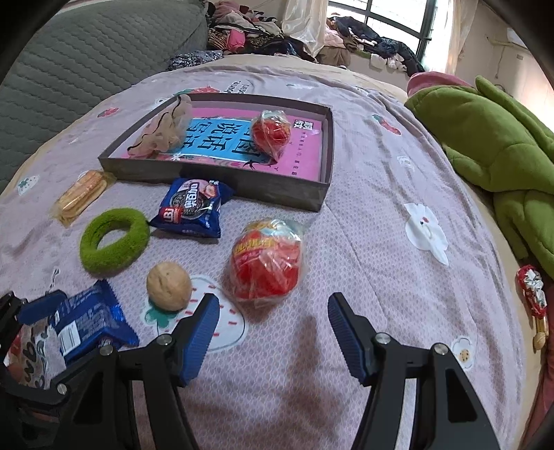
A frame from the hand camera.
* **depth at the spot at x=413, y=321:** 14 cm
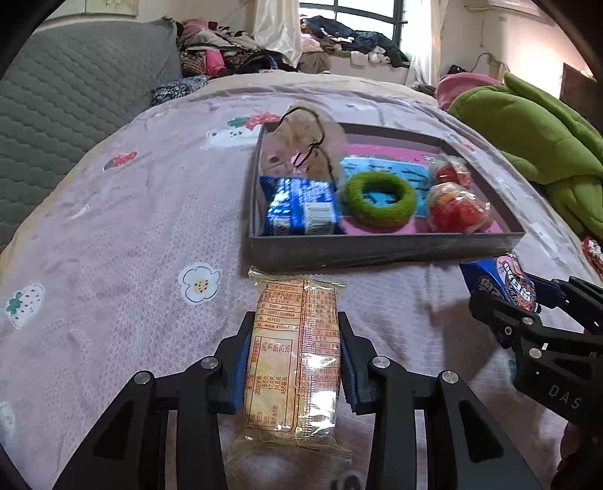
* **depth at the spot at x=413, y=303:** 16 cm
